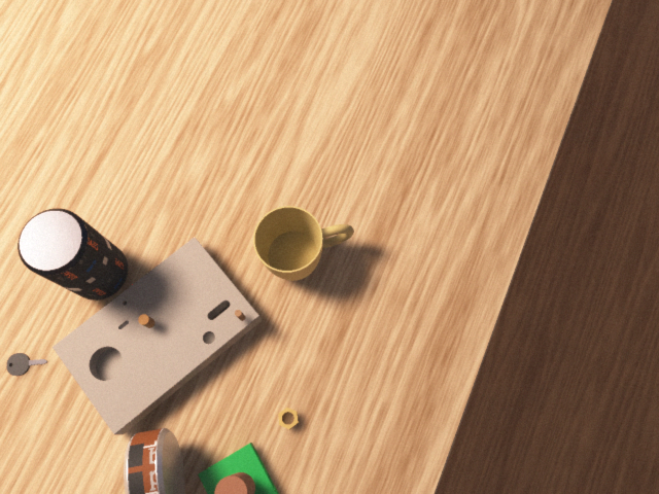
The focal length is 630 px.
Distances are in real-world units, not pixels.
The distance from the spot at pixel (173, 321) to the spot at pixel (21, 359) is 17 cm.
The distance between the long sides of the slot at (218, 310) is 1 cm.
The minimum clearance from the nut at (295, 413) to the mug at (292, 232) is 13 cm.
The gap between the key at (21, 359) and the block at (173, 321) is 2 cm.
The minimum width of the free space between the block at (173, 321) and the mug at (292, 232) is 4 cm.
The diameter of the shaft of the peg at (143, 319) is 1 cm.
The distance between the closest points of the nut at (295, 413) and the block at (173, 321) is 9 cm.
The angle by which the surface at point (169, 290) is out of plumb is 90 degrees.
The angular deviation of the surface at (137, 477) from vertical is 86 degrees.
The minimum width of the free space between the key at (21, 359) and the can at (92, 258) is 8 cm.
